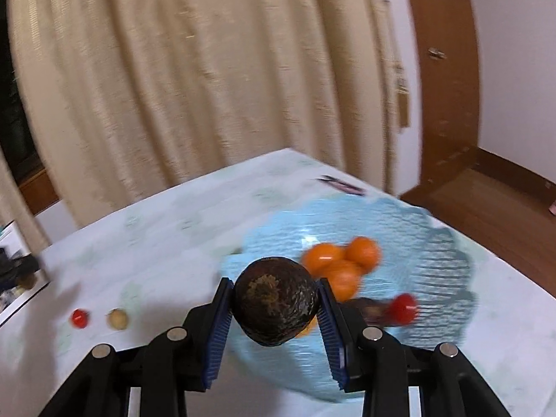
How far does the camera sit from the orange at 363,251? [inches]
It's about 9.3 in away.

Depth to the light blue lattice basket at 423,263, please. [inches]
About 8.6 in from the camera.

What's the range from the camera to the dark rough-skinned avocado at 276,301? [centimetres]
It's 10.3 cm away.

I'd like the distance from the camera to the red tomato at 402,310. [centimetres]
Roughly 18.3 cm from the viewpoint.

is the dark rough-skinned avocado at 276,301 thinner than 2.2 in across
yep

